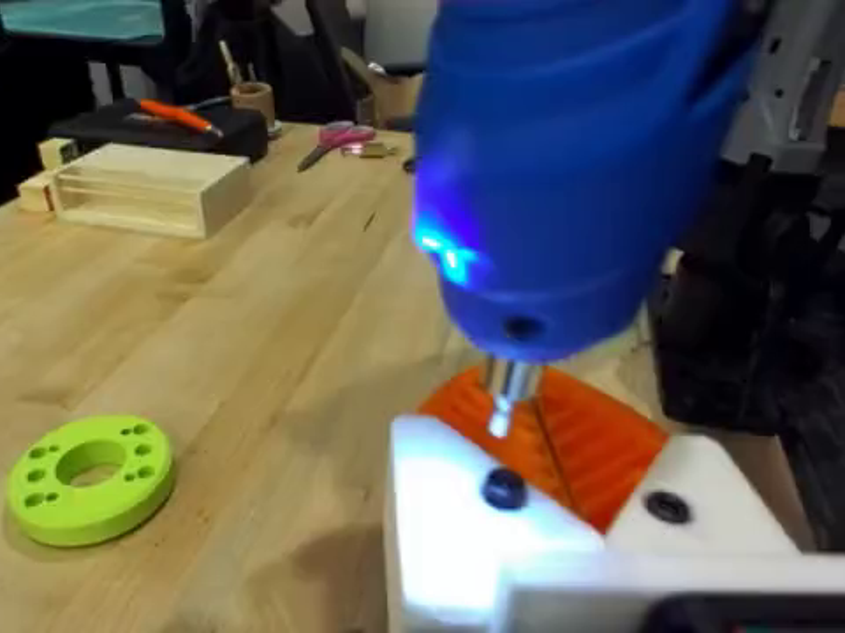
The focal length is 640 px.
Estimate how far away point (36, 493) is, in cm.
34.3
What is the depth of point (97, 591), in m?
0.32
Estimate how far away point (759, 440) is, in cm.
40.8
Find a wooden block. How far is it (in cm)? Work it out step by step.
Position in the image: (168, 192)
Endpoints: (56, 180), (248, 200)
Span in the image = sqrt((248 - 56)**2 + (200 - 180)**2) = 193 px
Actual span ~ 20.6 cm
Depth = focal length * actual span / span in the image = 640 * 20.6 / 193 = 68.3 cm
